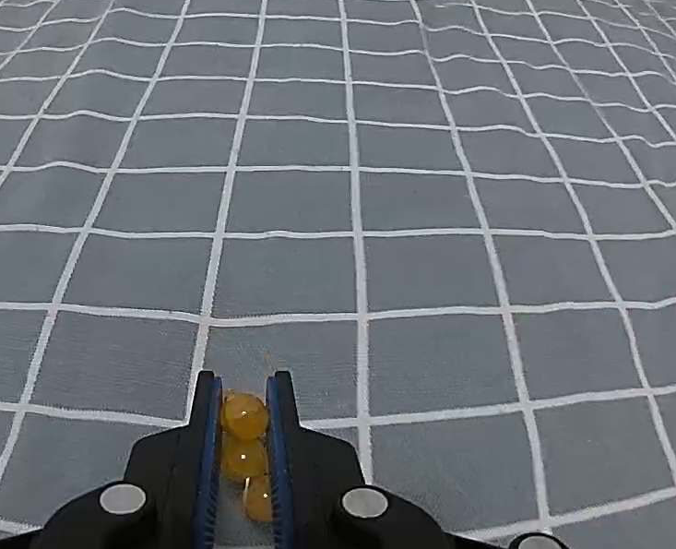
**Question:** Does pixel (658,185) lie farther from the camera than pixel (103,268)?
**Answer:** yes

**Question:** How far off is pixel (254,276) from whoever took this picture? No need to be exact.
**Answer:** 0.19m

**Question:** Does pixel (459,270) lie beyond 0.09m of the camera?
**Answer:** yes

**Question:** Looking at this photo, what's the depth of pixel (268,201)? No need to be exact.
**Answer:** 0.21m

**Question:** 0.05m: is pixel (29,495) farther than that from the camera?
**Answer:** yes

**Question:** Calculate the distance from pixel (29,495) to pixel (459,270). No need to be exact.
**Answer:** 0.15m

